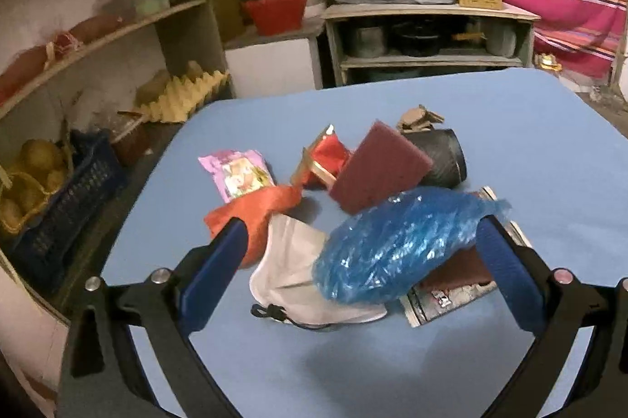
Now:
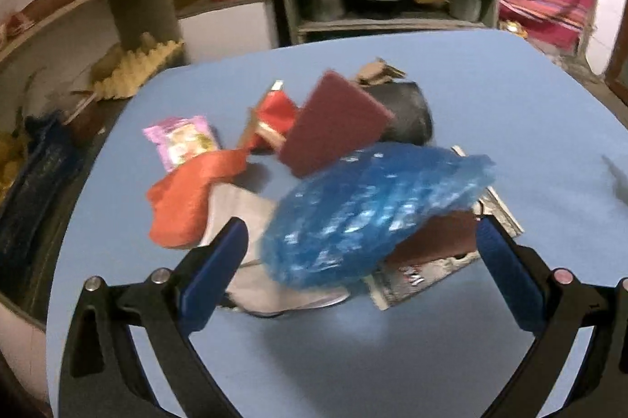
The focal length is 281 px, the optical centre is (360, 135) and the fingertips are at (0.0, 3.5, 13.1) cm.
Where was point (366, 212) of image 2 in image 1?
[407, 244]
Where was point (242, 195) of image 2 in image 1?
[296, 225]
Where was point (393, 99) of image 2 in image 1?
[432, 145]
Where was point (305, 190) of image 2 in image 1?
[355, 224]
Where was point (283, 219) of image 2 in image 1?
[335, 247]
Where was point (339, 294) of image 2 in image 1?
[379, 311]
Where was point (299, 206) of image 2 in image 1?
[349, 237]
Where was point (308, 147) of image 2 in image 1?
[358, 188]
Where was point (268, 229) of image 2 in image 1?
[321, 256]
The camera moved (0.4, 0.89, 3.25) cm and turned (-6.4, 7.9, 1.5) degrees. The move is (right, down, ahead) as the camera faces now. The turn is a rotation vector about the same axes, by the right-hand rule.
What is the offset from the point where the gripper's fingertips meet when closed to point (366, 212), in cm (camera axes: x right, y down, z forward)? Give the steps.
Match in image 1: (407, 244)
Lens distortion: small
Without the rotation = (407, 244) rotated by (6.4, -7.9, -1.5) degrees = (369, 207)
Parallax in y = 207 − 212 = -5 px, too small to triangulate
Estimated depth ≈ 11.8 cm
Right of the camera = (x − centre x) × depth / focal length = (366 − 360) × 11.8 / 281 = 0.3 cm
Down from the camera = (y − centre y) × depth / focal length = (212 − 135) × 11.8 / 281 = 3.2 cm
Offset = (right, down, depth) − fingertips = (0.3, 3.2, 11.8) − (0.0, 3.5, 13.1) = (0.3, -0.3, -1.3) cm
Would the fingertips close on that exact spot? yes
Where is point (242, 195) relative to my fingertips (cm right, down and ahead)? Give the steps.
Match in image 1: (296, 225)
Lens distortion: too large to triangulate
Estimated depth ≈ 18.7 cm
Right of the camera ≈ -8.5 cm
Down from the camera ≈ 4.3 cm
Offset = (right, down, depth) − fingertips = (-8.5, 4.3, 18.7) − (0.0, 3.5, 13.1) = (-8.5, 0.8, 5.6) cm
Would the fingertips close on that exact spot? no
